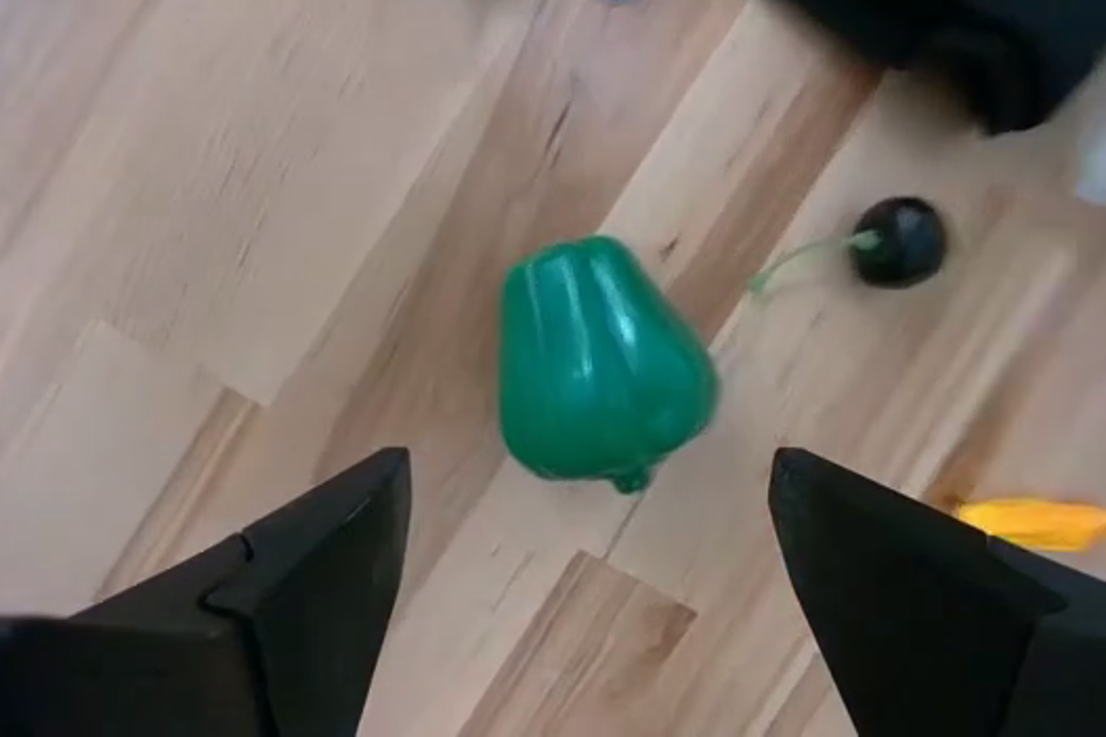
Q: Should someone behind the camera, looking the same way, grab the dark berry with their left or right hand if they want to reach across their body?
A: Left.
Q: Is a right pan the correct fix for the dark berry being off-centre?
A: Yes.
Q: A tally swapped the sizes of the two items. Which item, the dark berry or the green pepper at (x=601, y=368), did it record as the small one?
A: The green pepper.
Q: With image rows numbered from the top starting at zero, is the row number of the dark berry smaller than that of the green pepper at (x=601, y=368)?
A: Yes.
